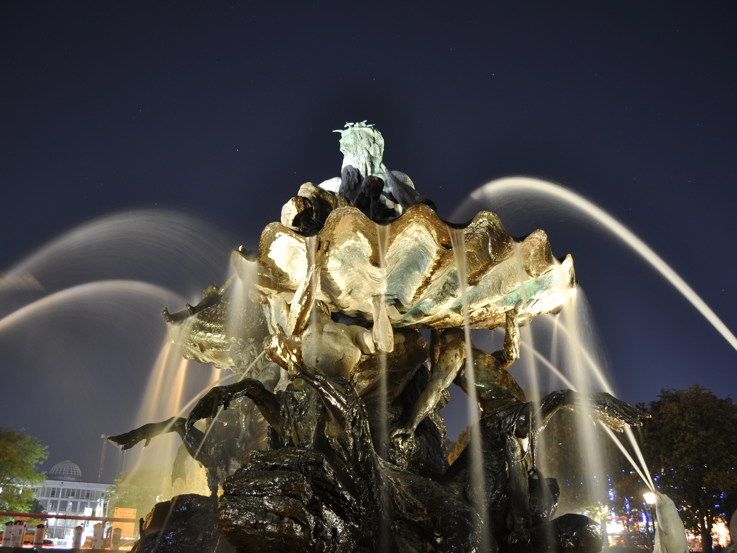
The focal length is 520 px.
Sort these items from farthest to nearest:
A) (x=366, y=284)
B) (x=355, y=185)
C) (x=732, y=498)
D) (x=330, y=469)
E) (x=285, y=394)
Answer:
(x=732, y=498)
(x=355, y=185)
(x=366, y=284)
(x=285, y=394)
(x=330, y=469)

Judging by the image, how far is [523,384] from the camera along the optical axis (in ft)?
103

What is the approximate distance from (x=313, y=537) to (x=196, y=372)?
40.1 feet

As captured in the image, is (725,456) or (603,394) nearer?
(603,394)

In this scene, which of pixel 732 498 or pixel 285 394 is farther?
pixel 732 498

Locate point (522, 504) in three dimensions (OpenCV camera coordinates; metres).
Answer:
(1.96, 2.90, 6.68)

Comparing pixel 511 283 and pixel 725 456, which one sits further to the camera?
pixel 725 456

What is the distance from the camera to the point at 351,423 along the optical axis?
6.25 m

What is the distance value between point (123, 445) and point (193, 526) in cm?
141

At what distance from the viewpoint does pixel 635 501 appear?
27469 millimetres

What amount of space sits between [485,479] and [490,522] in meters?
0.53

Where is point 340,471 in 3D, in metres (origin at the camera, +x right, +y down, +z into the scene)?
(-0.31, 2.14, 5.71)

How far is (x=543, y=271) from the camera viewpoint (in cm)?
780

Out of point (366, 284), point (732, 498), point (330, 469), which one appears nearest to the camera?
point (330, 469)

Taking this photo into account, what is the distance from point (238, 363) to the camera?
1012cm

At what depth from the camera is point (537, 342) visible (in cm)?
1532

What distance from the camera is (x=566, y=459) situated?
90.7 feet

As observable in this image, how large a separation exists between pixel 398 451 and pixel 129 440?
12.0ft

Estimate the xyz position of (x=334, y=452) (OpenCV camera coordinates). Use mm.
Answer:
(-397, 2067, 6114)

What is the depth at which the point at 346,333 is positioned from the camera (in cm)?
770

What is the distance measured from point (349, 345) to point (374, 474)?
204 cm

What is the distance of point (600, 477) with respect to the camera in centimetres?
3025

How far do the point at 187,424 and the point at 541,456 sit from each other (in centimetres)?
2483
